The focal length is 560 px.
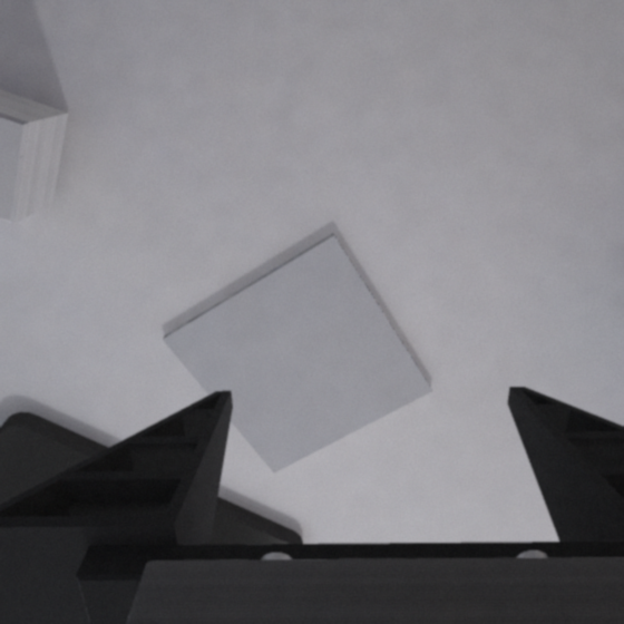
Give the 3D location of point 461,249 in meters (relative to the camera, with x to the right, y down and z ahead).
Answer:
(0.055, -0.023, 0.207)

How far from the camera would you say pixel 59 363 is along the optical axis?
22.4 cm

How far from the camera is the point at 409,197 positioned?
0.199 metres

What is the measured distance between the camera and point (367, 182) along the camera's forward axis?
19.6 centimetres

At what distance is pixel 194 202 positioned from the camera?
198 mm

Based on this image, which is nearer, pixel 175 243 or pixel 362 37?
pixel 362 37

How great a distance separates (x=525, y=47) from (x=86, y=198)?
155mm

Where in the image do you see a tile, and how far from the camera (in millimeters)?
(301, 356), 220 millimeters

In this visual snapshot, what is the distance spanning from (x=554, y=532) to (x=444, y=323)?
0.413ft

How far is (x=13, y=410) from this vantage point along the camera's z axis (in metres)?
0.233

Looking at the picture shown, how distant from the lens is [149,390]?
0.230 meters

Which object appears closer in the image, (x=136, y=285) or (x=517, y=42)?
(x=517, y=42)

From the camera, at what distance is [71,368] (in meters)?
0.225

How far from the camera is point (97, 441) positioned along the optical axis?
24.0 centimetres

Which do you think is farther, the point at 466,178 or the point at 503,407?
the point at 503,407

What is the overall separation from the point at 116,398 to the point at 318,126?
0.135 metres

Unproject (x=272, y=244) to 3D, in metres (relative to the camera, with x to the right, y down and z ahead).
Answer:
(-0.014, -0.025, 0.205)

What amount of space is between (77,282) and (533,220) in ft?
0.554
